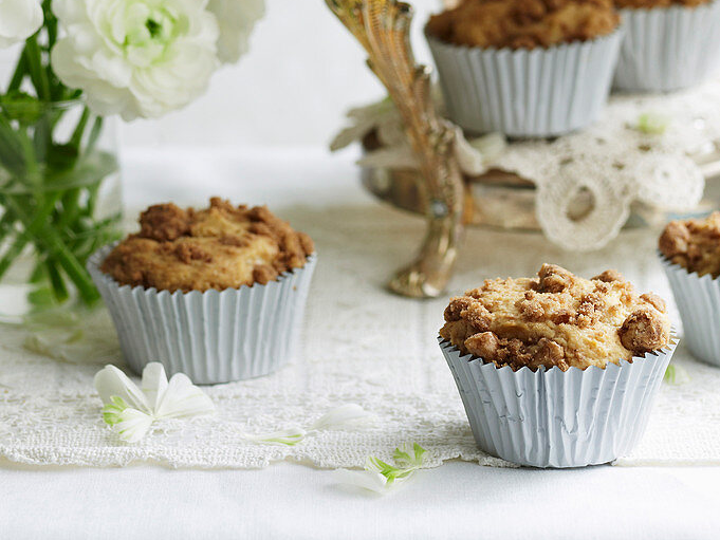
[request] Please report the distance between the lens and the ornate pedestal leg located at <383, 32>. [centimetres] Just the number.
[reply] 78.5
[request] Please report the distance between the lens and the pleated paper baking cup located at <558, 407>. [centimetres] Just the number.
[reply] 65.2
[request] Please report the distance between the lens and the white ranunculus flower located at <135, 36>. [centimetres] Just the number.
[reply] 72.4
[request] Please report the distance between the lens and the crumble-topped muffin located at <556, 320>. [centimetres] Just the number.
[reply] 65.7
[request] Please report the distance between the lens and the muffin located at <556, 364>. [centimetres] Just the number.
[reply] 64.8
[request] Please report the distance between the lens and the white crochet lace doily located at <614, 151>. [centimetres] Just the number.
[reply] 83.2
